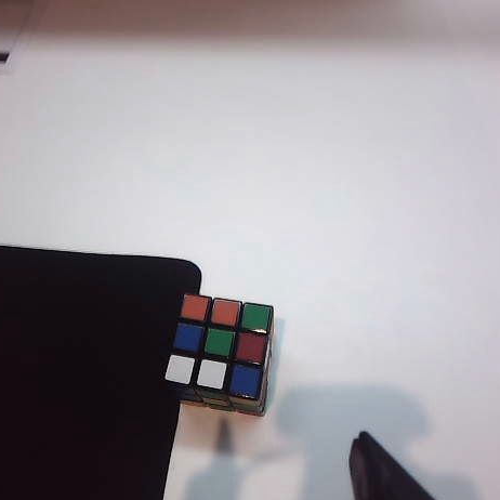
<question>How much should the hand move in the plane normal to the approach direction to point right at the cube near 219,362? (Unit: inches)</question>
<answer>right 0.3 inches; down 4.6 inches</answer>
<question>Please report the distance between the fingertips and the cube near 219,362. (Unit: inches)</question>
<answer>7.5 inches</answer>
